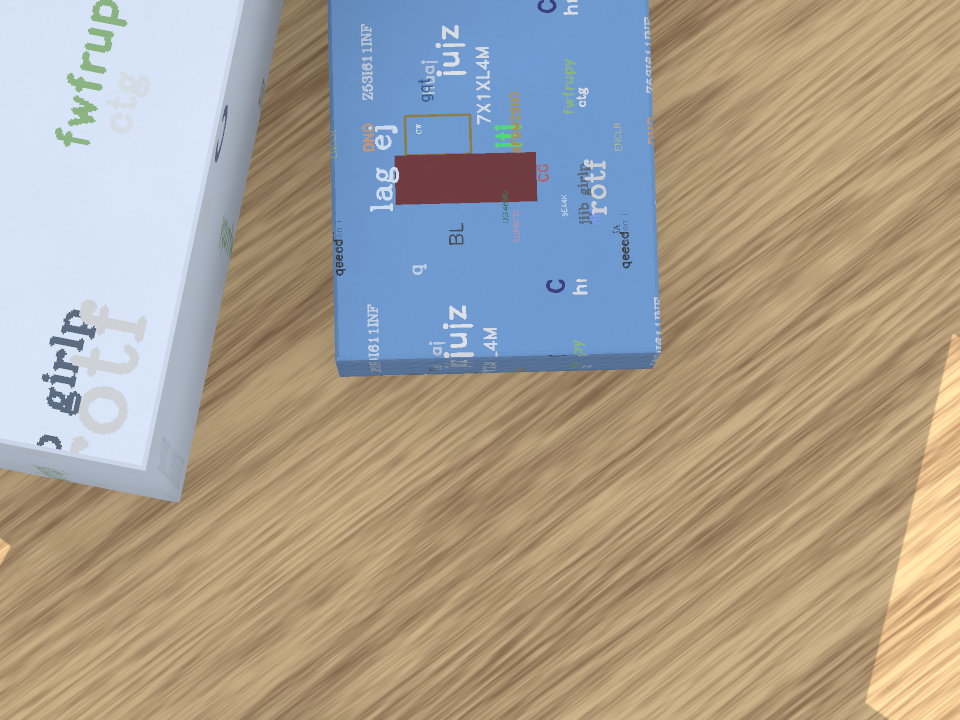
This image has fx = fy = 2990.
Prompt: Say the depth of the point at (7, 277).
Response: Roughly 55 centimeters.

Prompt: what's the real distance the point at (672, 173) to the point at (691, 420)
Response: Roughly 5 centimeters.

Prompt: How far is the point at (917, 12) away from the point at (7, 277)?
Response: Roughly 21 centimeters.

